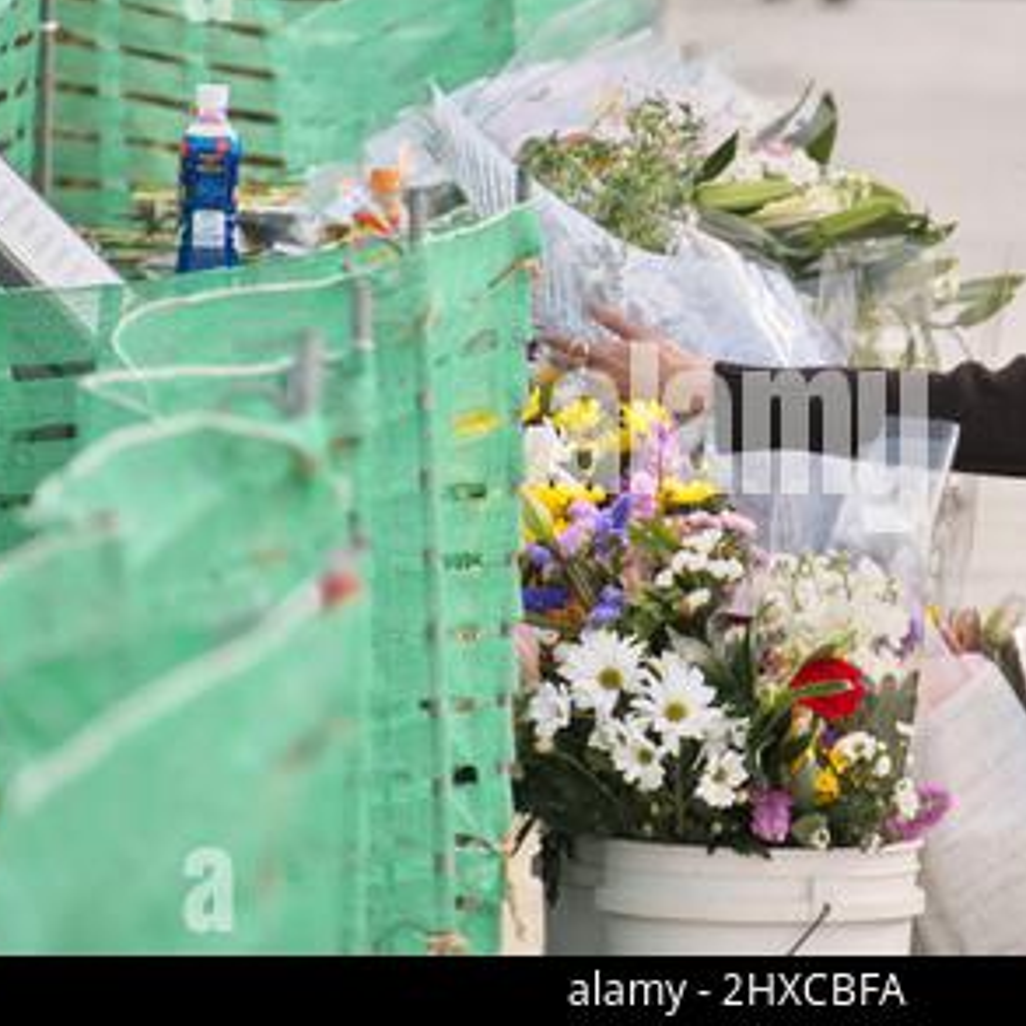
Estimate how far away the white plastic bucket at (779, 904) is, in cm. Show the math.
Endpoints: (594, 896), (924, 896)
Real size ≈ 38.5 cm
Size in the image = 924 − 594 = 330 px
Focal length ≈ 6850 px
Depth = focal length × real size ÷ size in the image = 6850 × 38.5 ÷ 330 = 799.2 cm
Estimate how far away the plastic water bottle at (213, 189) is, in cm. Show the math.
Endpoints: (213, 83), (206, 270)
Real size ≈ 25.1 cm
Size in the image = √((213 − 206)² + (270 − 83)²) = 187 px
Depth = focal length × real size ÷ size in the image = 6850 × 25.1 ÷ 187 = 919.4 cm
